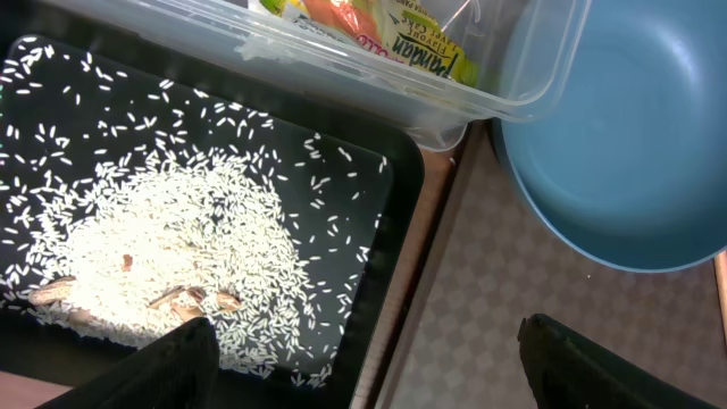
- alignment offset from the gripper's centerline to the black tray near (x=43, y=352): left 19.1 centimeters, down 10.2 centimeters
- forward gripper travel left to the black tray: 8.5 centimeters
